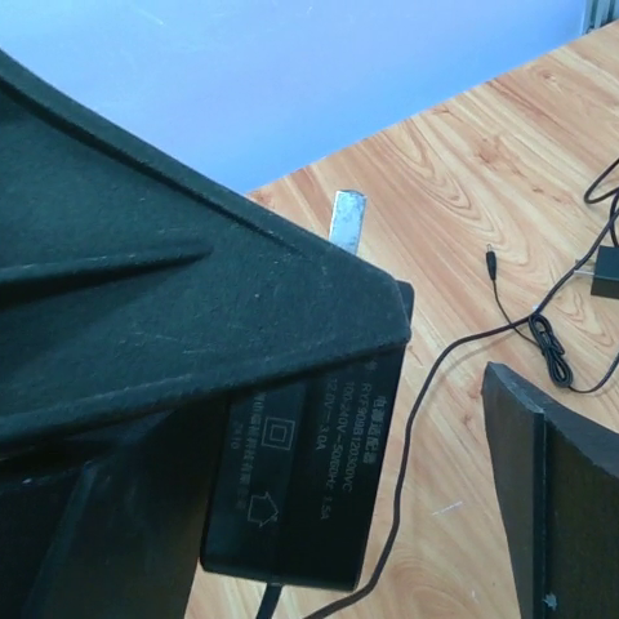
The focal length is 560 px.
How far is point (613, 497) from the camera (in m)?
0.07
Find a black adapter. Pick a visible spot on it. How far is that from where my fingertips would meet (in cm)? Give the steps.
Where the fingertips would meet: pixel (355, 379), depth ≈ 14.9 cm
Black adapter: pixel (308, 426), depth ≈ 10.1 cm
Ahead = object depth - fingertip depth = 10.1 - 14.9 = -4.8 cm
Right of the fingertips ≈ -0.7 cm
Down from the fingertips ≈ 0.2 cm
Total distance = √(ahead² + right² + down²) = √((-4.8)² + (-0.7)² + 0.2²) = 4.9 cm
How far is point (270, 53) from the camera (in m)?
0.55
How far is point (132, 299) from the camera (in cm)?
8.7
